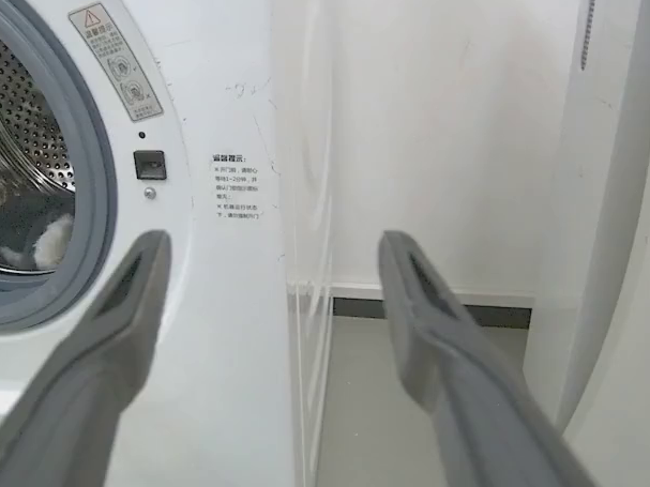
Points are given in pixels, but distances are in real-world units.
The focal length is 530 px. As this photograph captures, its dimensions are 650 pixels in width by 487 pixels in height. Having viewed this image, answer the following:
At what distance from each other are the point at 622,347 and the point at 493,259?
0.370 metres

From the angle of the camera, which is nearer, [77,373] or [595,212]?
[77,373]

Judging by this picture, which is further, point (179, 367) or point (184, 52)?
point (179, 367)

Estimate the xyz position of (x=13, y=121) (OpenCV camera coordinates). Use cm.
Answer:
(-39.1, -15.3, 61.5)

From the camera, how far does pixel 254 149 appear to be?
0.338m

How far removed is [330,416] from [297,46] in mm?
588

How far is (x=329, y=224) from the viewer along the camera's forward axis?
0.829 m

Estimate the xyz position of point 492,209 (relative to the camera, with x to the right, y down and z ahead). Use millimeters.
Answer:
(269, -57, 889)

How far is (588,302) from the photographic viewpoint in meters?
0.605

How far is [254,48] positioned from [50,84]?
15.3 centimetres

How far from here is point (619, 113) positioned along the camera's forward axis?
506mm

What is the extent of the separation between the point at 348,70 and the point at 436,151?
18.9cm

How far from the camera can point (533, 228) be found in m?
0.897

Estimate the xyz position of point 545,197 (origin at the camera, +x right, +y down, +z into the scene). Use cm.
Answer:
(34.5, -7.4, 86.9)

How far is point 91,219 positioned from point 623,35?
0.486 meters

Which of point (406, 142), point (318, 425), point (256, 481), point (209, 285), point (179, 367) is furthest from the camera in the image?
point (406, 142)

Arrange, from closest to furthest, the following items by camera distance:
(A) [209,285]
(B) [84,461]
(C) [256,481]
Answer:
(B) [84,461]
(A) [209,285]
(C) [256,481]

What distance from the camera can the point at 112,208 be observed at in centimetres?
39.6

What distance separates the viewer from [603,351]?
23.41 inches

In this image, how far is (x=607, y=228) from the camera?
1.839 feet

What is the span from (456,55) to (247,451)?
61.0 cm

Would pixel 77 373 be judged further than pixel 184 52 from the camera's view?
No

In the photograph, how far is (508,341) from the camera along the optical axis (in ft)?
3.135
